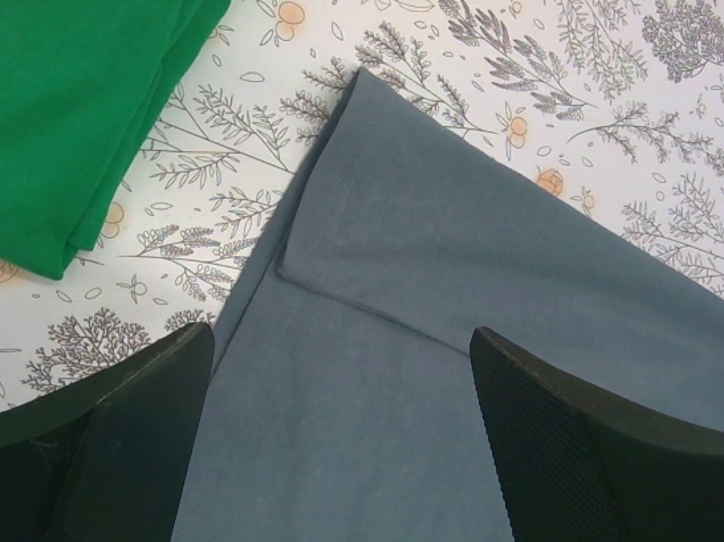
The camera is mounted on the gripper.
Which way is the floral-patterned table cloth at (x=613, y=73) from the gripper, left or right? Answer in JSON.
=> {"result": "right"}
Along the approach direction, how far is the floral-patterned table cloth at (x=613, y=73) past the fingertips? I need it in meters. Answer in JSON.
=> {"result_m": 0.212}
